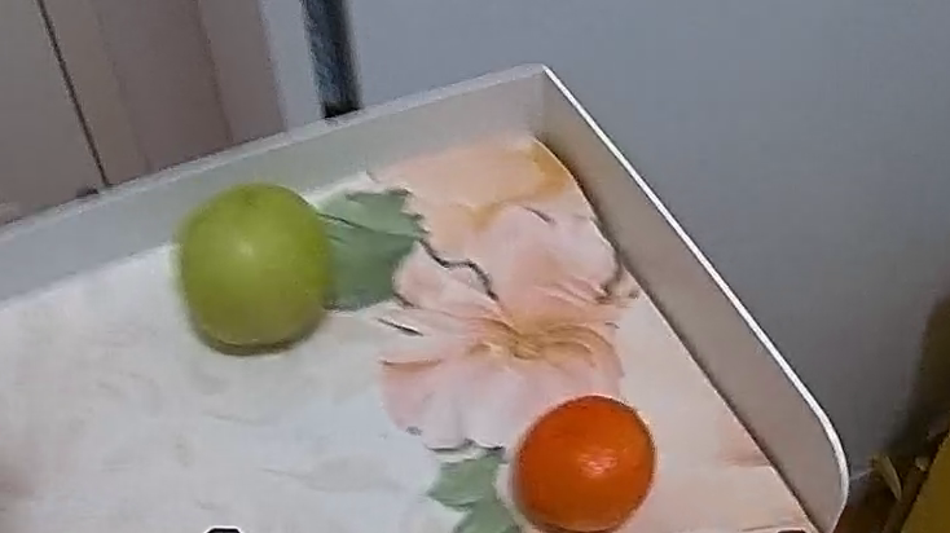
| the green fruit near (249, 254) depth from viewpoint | 30cm |
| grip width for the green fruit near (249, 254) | 5cm |
